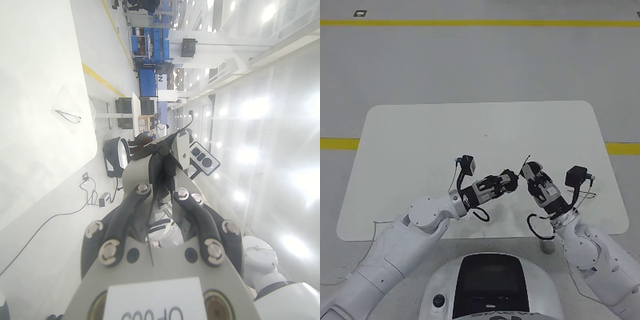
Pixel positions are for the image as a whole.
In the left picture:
whether the spot at pixel (183, 227) is farther from the viewer than the spot at pixel (253, 155)
Write 1 for yes and 0 for no.
0
How far does the spot at pixel (256, 226) lie from the point of view of this shot, in m?
It's about 4.54 m away.
In this picture, how far from the camera is the spot at pixel (38, 267), in m?
Depth: 1.02 m.
How far into the scene is the spot at pixel (104, 145), counting from the camera, in m?
2.25 m, roughly.
How distant is the spot at pixel (104, 145) from the spot at pixel (38, 267), in m?
Just about 1.58 m.
Which lies at the greater depth: the spot at pixel (145, 20) or the spot at pixel (294, 144)?
Farther: the spot at pixel (145, 20)
If I drew a straight line from the spot at pixel (253, 155) to the spot at pixel (183, 227), how long would it be, in m?
It comes to 5.51 m.
